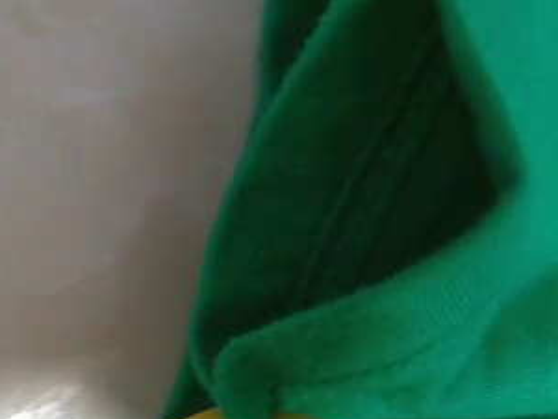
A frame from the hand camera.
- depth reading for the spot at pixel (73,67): 4 in
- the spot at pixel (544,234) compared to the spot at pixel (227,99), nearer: The spot at pixel (227,99)
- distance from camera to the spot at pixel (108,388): 4 in
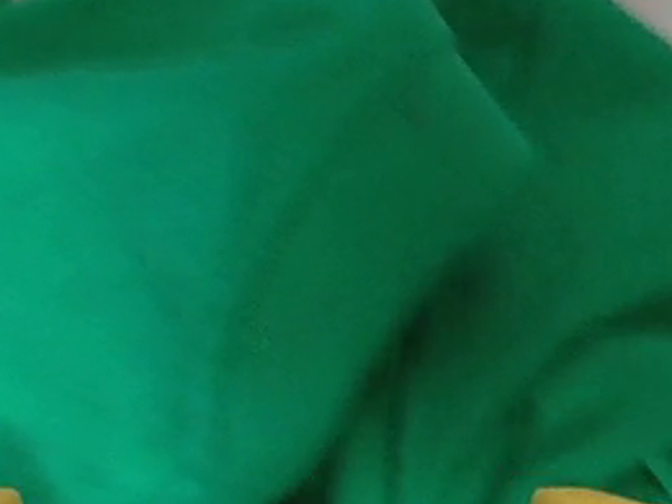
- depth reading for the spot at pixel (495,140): 6 in
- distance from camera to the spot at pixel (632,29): 7 in
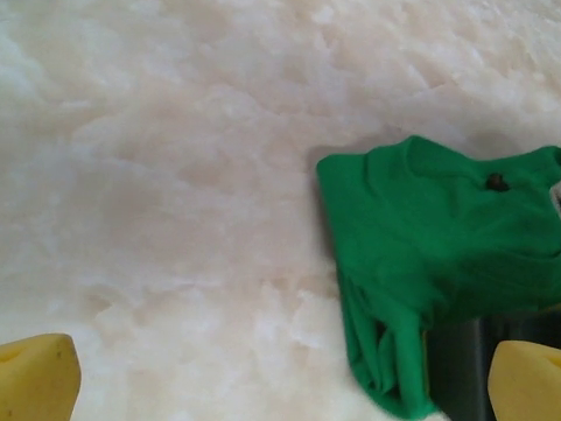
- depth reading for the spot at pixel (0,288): 8 in
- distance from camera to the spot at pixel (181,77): 11 in
